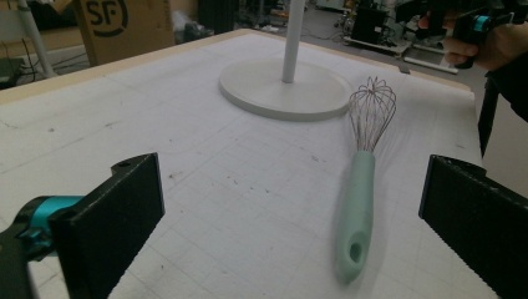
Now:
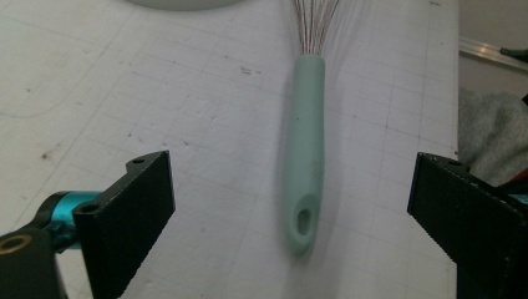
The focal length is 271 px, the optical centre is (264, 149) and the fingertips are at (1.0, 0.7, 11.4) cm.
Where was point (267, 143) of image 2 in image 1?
[327, 204]
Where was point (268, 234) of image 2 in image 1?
[323, 264]
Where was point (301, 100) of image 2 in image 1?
[358, 175]
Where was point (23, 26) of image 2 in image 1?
[176, 110]
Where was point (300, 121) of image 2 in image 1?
[357, 187]
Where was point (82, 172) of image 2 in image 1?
[192, 191]
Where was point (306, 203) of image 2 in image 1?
[358, 238]
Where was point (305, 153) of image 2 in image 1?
[359, 205]
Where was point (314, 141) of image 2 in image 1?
[366, 200]
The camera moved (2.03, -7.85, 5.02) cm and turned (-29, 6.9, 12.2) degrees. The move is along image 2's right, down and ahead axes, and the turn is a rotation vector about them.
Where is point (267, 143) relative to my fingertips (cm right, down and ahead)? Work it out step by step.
Match in image 1: (327, 204)
Lens distortion: small
Corrected for the turn = (327, 204) rotated by (29, -6.9, -12.2) degrees = (290, 53)
Disparity in y = 53 - 143 = -90 px
Pixels from centre = 53 - 149 = -96 px
Depth = (focal length * move down - pixels from centre * move ahead) / disparity = (271 * (-7.85) - (-96) * 5.02) / (-90) = (-2127.35 - (-481.92)) / (-90) = -1645.43 / (-90) = 18.3 cm
Right of the camera = (x - centre x) * depth / focal length = (267 - 264) * 18.3 / 271 = 0.2 cm
Down from the camera = (y - centre y) * depth / focal length = (143 - 149) * 18.3 / 271 = -0.4 cm
From the fingertips = (right, down, depth) - fingertips = (0.2, -0.4, 18.3) - (1.0, 0.7, 11.4) = (-0.8, -1.1, 6.9) cm
Would the fingertips close on that exact spot? no
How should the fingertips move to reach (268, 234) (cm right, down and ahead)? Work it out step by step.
Match in image 1: (323, 264)
Lens distortion: small
Corrected for the turn = (323, 264) rotated by (29, -6.9, -12.2) degrees = (293, 110)
Disparity in y = 110 - 234 = -124 px
Pixels from centre = 110 - 149 = -39 px
Depth = (focal length * move down - pixels from centre * move ahead) / disparity = (271 * (-7.85) - (-39) * 5.02) / (-124) = (-2127.35 - (-195.78)) / (-124) = -1931.57 / (-124) = 15.6 cm
Right of the camera = (x - centre x) * depth / focal length = (268 - 264) * 15.6 / 271 = 0.2 cm
Down from the camera = (y - centre y) * depth / focal length = (234 - 149) * 15.6 / 271 = 4.9 cm
From the fingertips = (right, down, depth) - fingertips = (0.2, 4.9, 15.6) - (1.0, 0.7, 11.4) = (-0.8, 4.2, 4.2) cm
Would the fingertips close on that exact spot? no
